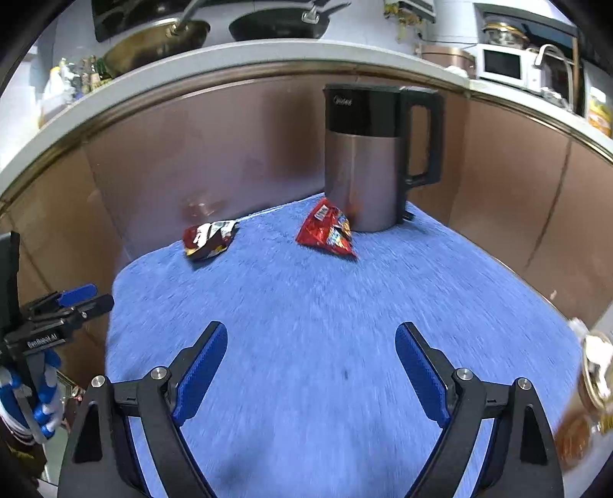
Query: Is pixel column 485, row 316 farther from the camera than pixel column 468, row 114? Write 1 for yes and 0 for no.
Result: 0
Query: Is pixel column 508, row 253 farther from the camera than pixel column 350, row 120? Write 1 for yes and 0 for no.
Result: 1
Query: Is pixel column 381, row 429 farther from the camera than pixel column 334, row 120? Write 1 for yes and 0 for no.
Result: 0
